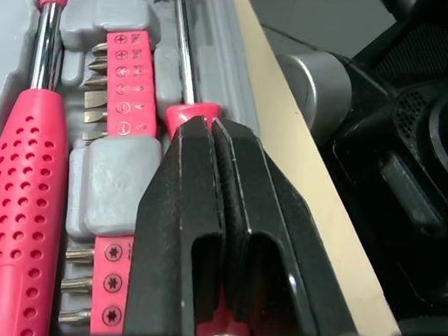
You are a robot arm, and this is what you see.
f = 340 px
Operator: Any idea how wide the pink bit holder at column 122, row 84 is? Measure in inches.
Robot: 0.6
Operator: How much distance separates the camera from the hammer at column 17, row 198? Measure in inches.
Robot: 3.6
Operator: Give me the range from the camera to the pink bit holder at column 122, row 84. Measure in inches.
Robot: 4.5
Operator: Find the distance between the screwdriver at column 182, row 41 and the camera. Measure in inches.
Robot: 5.0
